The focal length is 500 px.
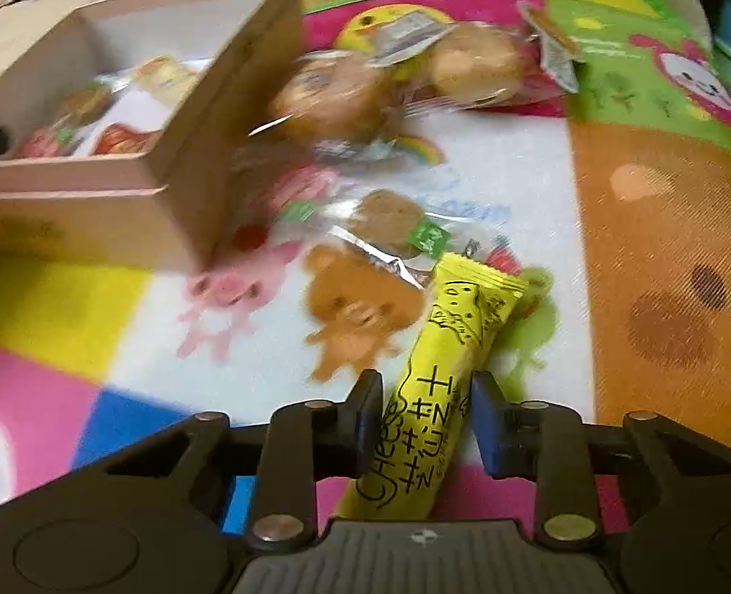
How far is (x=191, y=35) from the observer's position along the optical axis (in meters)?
0.314

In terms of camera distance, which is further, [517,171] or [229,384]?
[517,171]

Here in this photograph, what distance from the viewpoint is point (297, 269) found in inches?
8.45

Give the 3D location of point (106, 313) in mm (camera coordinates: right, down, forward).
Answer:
(-122, 9, 211)

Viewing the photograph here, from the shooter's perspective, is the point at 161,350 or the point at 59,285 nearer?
the point at 161,350

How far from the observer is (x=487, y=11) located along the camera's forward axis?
1.144 ft

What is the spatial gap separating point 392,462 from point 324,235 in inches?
4.87

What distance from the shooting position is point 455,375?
0.137 m

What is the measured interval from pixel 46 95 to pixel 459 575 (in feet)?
1.299

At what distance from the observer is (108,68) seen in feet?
1.118

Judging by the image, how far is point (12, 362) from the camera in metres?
0.199

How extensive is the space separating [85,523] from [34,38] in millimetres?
988

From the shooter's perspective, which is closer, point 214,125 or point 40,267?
point 214,125

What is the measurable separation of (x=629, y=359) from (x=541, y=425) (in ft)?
0.332

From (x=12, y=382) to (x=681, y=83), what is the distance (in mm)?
447

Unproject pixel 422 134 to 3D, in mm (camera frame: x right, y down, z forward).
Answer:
(30, -88, 260)

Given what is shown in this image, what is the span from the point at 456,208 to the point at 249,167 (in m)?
0.107

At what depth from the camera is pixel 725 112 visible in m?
0.269

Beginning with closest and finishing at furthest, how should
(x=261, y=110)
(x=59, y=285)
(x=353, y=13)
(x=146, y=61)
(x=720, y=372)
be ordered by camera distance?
(x=720, y=372), (x=59, y=285), (x=261, y=110), (x=146, y=61), (x=353, y=13)

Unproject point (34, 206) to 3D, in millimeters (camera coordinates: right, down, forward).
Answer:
(-155, -38, 191)

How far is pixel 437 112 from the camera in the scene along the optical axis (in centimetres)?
26.9

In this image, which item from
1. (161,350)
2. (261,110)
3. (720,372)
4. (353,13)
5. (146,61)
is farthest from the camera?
(353,13)

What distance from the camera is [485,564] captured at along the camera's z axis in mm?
52
